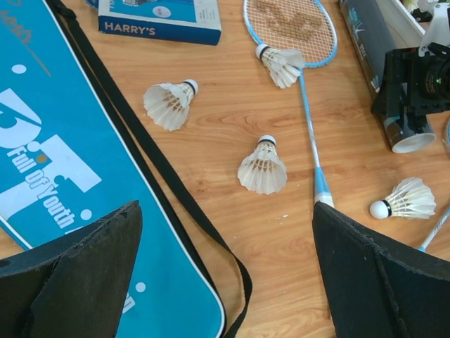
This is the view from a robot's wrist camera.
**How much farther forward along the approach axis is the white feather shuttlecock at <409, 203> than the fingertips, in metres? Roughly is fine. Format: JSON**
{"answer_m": 0.16}

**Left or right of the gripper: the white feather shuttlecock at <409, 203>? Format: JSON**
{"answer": "right"}

